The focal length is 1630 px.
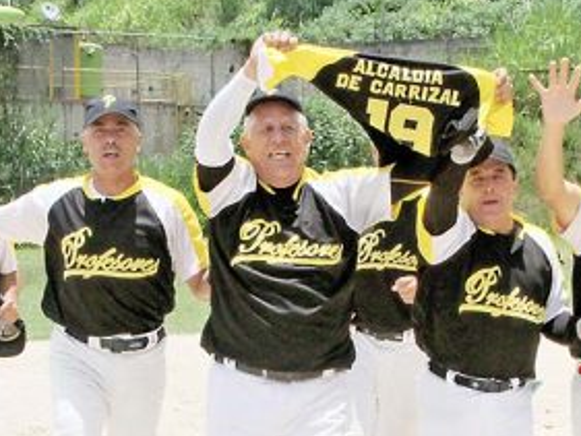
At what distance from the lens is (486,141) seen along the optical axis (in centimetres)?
645

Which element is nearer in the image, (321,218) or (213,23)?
(321,218)

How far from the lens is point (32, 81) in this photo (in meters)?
35.8

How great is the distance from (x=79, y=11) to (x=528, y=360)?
57157mm

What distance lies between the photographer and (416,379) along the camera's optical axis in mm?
8330

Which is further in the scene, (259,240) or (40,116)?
(40,116)

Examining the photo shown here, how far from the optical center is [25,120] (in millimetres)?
34613

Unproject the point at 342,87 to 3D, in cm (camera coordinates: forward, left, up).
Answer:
(649, -21, 52)

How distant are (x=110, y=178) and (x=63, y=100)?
29903mm

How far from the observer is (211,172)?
21.2 feet

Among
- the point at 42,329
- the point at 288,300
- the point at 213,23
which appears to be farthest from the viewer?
the point at 213,23

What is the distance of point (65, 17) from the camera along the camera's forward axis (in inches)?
2412

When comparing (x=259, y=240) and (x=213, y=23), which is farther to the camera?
(x=213, y=23)

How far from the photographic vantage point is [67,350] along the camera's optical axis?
278 inches

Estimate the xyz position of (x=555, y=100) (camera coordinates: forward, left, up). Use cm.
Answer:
(661, -108, 48)

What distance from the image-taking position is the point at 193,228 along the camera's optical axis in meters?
7.36

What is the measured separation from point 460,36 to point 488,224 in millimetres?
35847

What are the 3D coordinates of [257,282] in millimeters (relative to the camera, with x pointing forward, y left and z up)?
(6450, 130, -254)

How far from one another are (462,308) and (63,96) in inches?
1217

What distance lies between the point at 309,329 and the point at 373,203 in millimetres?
604

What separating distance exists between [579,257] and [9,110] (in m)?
28.6

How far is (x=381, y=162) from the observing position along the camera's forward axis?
21.6ft

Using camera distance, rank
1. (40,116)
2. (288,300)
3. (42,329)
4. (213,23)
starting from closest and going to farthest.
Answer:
(288,300) → (42,329) → (40,116) → (213,23)
